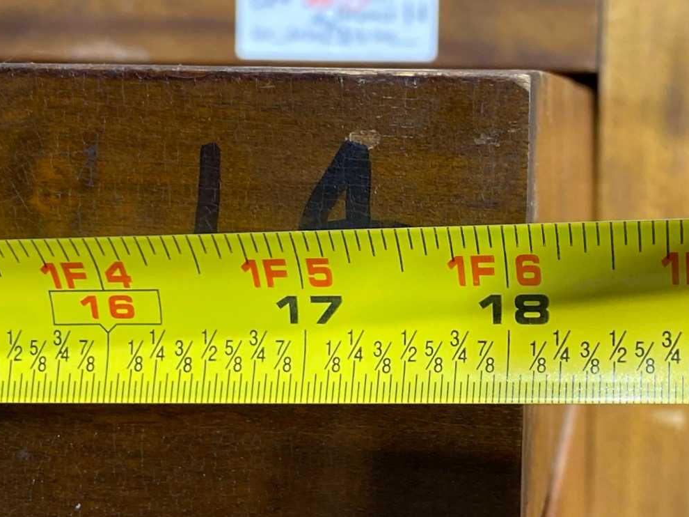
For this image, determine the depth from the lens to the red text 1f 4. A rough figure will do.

It's about 14 cm away.

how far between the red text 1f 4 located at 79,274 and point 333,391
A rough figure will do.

About 4 cm.

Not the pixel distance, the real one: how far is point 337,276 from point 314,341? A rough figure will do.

The distance is about 1 cm.

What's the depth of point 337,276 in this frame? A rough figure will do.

Roughly 13 cm from the viewpoint.

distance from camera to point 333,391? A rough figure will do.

It's 13 cm away.

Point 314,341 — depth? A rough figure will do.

About 14 cm.

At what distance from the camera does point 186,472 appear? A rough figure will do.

Estimated at 14 cm.

